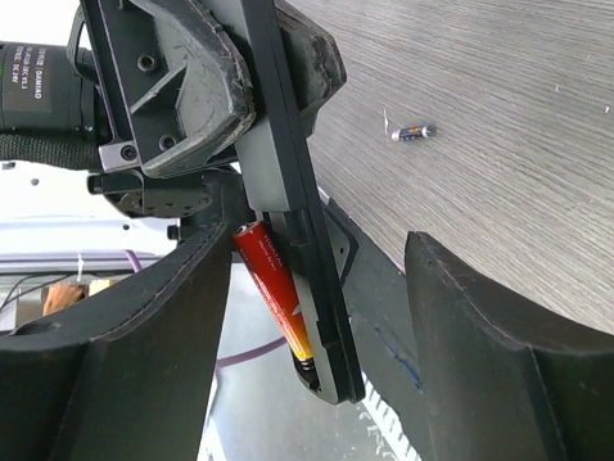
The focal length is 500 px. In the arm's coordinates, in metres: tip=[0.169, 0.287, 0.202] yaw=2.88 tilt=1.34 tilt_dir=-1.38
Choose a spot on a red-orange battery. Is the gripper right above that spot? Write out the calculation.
Red-orange battery: at (271, 278)
Spot straight below the gripper: (317, 236)
Gap right in the picture ≈ -0.003 m
Gap up in the picture ≈ -0.012 m
Picture right, in the arm's axes = (cos(yaw), sin(yaw)) = (cos(2.88), sin(2.88)) = (-0.966, 0.259)
Picture up, in the arm's axes = (-sin(yaw), cos(yaw)) = (-0.259, -0.966)
Move = gap right × picture right + gap up × picture up = -0.003 × (-0.966, 0.259) + (-0.012) × (-0.259, -0.966) = (0.006, 0.011) m
Goal = tip + move = (0.169, 0.287) + (0.006, 0.011) = (0.175, 0.298) m
Distance to move = √(0.006² + 0.011²) = 0.013 m
Lined up (within 0.02 m)? 0.013 < 0.02, so yes
